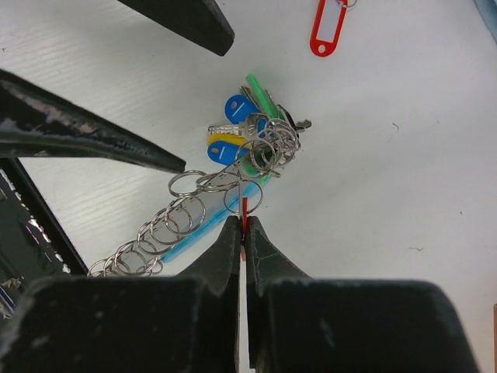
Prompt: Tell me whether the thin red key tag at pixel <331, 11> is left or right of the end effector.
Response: Right.

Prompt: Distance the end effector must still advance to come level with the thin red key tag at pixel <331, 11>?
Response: 16.9 cm in the pointing direction.

